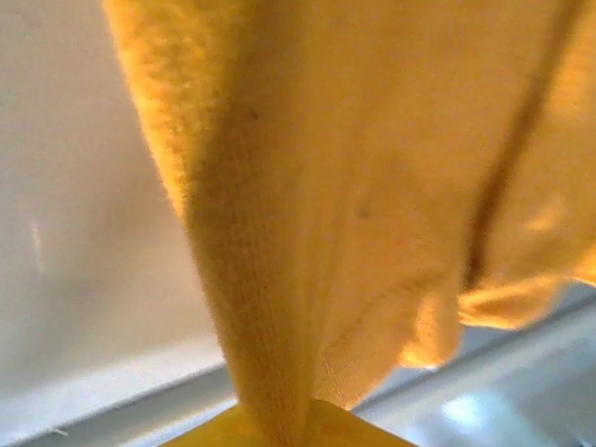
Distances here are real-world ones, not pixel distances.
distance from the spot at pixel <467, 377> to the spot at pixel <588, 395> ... 24 cm
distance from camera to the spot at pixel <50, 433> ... 10 cm
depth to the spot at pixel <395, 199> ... 9 cm
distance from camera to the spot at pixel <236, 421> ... 8 cm
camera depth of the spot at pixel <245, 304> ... 7 cm
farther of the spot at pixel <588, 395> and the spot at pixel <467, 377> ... the spot at pixel <588, 395>
